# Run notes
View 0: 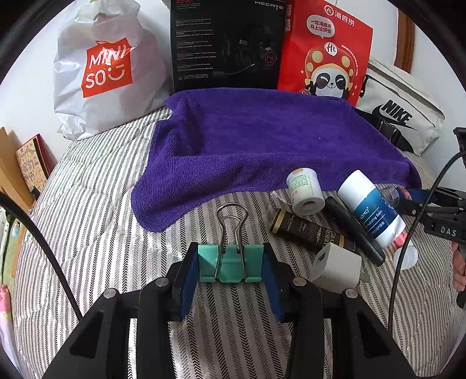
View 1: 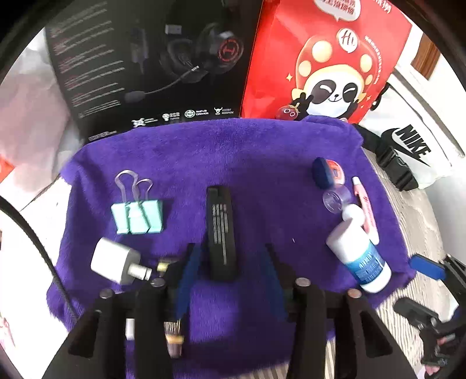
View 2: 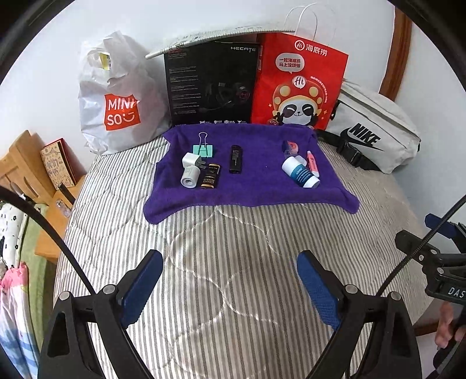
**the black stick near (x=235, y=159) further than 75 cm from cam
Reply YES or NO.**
NO

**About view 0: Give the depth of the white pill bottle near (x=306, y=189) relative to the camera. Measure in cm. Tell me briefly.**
The depth is 13.2 cm.

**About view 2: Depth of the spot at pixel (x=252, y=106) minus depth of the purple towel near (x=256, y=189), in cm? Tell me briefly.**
12.3 cm more distance.

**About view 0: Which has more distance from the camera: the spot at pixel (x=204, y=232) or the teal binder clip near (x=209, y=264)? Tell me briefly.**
The spot at pixel (x=204, y=232) is more distant.

